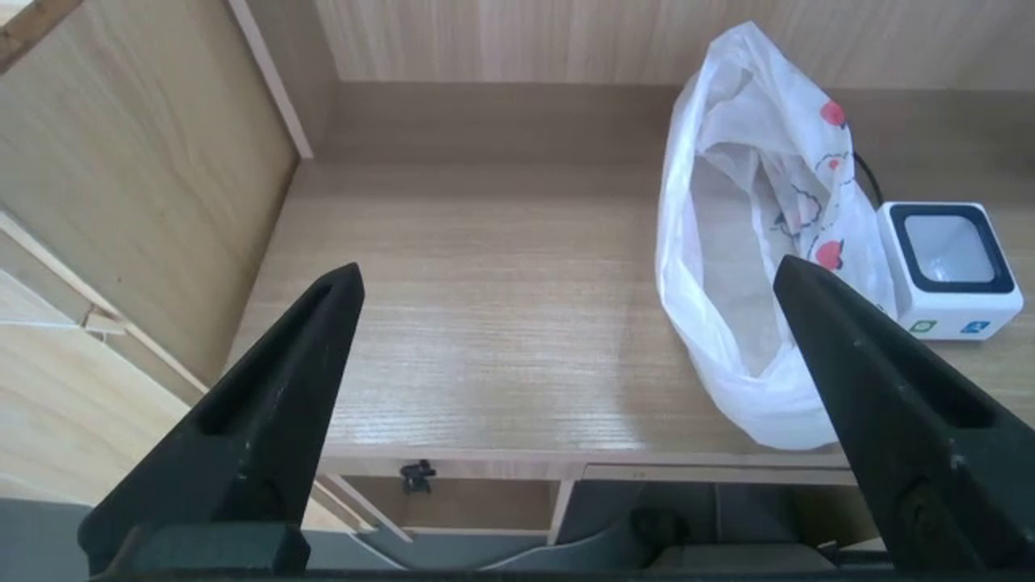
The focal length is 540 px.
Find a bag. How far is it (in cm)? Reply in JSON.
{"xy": [764, 199], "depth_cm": 55.0}
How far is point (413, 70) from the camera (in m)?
0.654
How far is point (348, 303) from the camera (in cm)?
11.8
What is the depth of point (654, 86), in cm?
66.6
